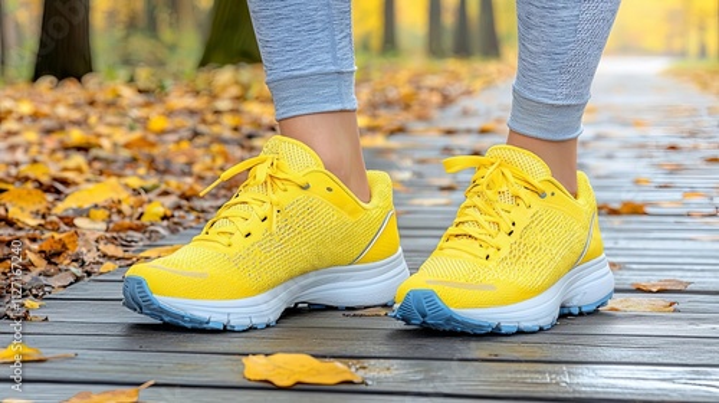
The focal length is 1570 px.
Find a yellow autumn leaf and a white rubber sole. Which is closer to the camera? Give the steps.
Yellow autumn leaf: pixel (296, 370), depth ≈ 122.7 cm
White rubber sole: pixel (276, 298), depth ≈ 141.5 cm
Compare the depths: 122.7 < 141.5
Closer: yellow autumn leaf
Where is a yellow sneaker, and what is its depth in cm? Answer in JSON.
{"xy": [276, 248], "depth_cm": 141.4}
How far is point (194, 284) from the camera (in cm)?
136.5
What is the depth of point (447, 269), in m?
1.369
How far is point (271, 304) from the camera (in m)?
1.405
